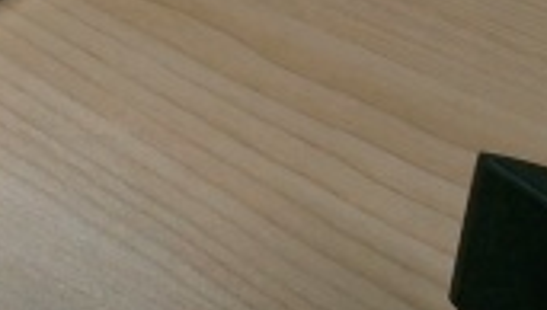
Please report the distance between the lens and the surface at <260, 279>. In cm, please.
13.6 cm.

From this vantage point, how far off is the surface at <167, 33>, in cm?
Roughly 17.6 cm.

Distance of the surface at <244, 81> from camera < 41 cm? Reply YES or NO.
YES

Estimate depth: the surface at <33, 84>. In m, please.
Maybe 0.155 m.

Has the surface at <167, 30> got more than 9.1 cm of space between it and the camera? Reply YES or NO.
YES

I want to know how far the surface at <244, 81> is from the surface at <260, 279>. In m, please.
I'd say 0.054 m.

